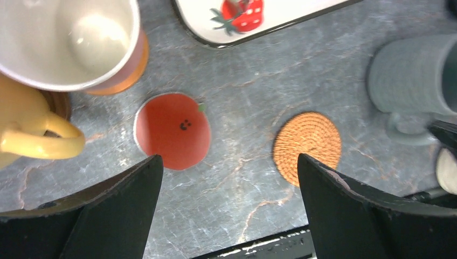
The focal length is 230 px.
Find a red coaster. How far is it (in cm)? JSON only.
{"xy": [172, 129], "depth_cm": 25.3}
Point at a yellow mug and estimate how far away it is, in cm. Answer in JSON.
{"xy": [27, 118], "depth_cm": 15.7}
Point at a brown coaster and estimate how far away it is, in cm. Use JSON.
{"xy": [308, 135], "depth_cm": 29.9}
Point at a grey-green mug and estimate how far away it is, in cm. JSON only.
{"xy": [412, 83], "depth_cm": 26.2}
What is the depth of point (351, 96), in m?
0.315
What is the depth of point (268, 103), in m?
0.282
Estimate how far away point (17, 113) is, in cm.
14.6
